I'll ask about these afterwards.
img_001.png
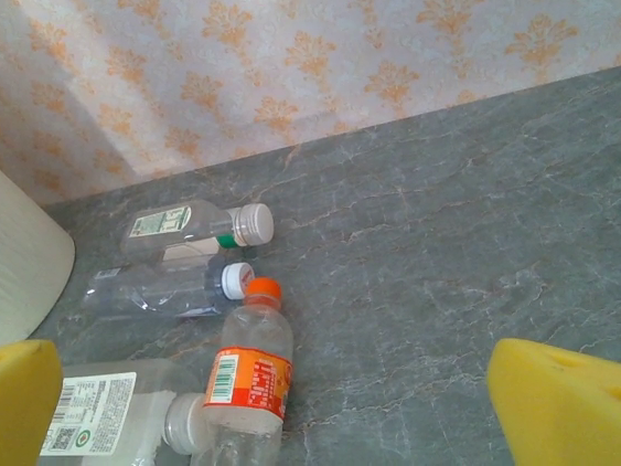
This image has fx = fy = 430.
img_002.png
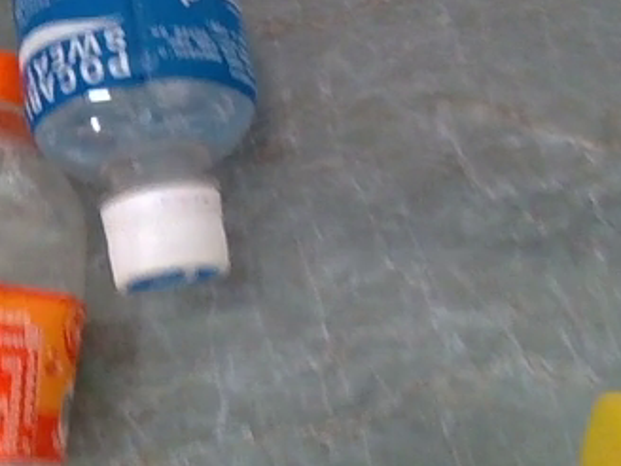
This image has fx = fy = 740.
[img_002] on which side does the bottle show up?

Left.

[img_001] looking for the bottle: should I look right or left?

Left.

